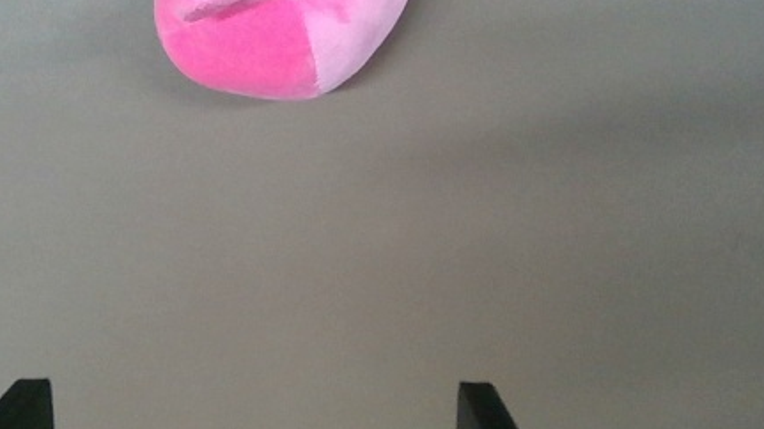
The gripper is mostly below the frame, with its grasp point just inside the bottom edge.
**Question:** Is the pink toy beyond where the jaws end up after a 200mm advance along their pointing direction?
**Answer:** Yep

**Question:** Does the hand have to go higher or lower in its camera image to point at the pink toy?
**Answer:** up

